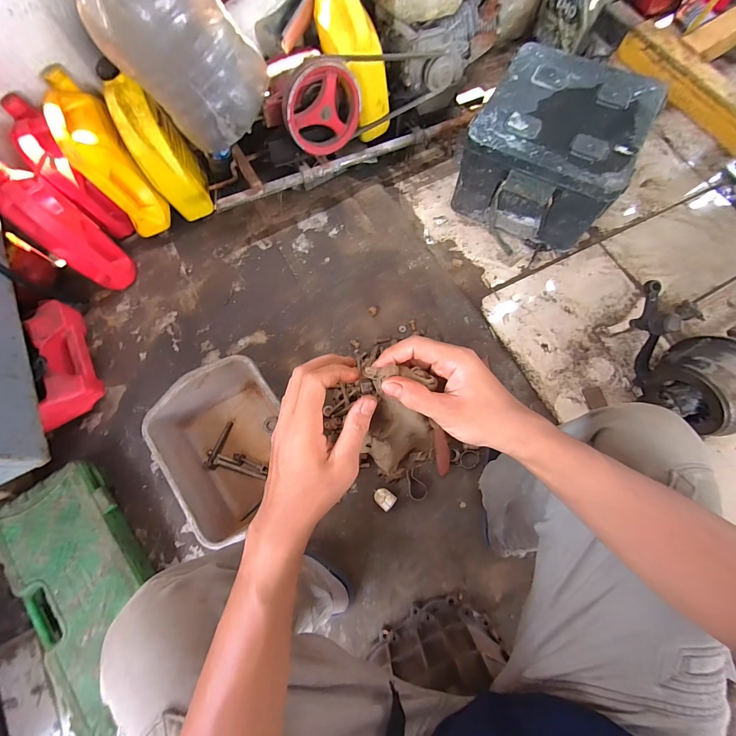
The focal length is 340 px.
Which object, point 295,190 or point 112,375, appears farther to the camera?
point 295,190

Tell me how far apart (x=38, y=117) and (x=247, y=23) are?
0.50 m

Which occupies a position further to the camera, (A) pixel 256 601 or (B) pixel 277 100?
(B) pixel 277 100

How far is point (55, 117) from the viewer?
27.38 inches

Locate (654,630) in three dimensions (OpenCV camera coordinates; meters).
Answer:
(0.240, 0.220, 0.283)

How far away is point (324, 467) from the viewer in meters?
0.25

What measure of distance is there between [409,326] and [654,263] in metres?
0.70

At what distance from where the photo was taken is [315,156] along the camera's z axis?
0.89 meters

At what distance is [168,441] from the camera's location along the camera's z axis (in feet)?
2.36

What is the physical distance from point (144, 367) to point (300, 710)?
837mm

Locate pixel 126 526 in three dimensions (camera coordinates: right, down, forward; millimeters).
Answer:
(-519, 340, 725)

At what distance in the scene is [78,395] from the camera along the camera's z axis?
762mm

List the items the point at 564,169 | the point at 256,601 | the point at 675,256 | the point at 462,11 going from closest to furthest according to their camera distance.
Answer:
1. the point at 256,601
2. the point at 564,169
3. the point at 462,11
4. the point at 675,256

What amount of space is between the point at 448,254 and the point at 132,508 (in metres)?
1.01

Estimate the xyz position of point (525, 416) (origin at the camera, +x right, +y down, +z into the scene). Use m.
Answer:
(0.125, 0.038, 0.267)

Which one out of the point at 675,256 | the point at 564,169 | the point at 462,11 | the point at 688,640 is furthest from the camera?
the point at 675,256

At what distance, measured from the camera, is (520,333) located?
0.87m

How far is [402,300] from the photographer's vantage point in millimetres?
889

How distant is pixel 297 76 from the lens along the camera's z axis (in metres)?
0.73

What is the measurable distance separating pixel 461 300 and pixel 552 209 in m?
0.30

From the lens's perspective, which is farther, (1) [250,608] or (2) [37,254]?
(2) [37,254]

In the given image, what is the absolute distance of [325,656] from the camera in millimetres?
350

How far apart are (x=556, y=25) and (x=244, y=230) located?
1.17 meters
